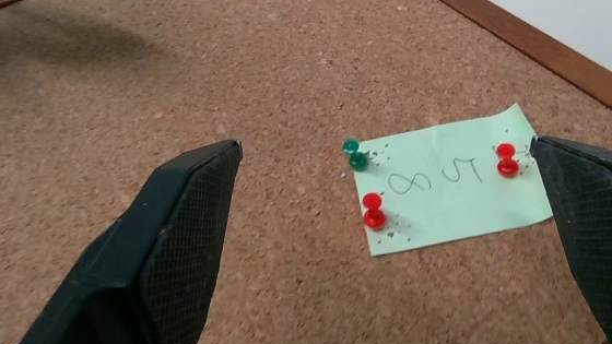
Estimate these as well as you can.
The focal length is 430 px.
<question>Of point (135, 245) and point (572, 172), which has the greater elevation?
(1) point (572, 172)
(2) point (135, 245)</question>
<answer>(2)</answer>
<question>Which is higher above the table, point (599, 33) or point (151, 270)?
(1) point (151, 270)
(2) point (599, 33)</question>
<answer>(1)</answer>
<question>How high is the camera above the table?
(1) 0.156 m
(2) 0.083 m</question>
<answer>(1)</answer>
